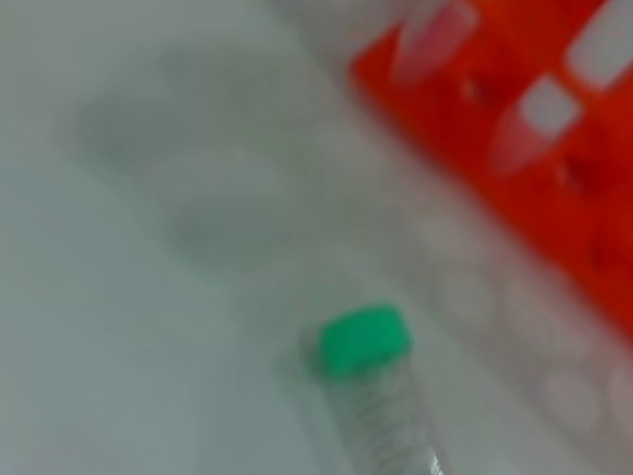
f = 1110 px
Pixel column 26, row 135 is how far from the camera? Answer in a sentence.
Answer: The distance between the lens and pixel column 26, row 135 is 0.264 metres.
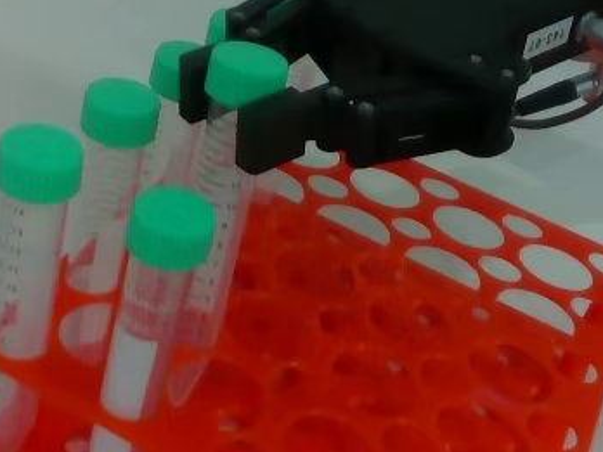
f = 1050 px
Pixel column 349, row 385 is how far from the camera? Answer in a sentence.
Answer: The distance between the lens and pixel column 349, row 385 is 0.320 metres.
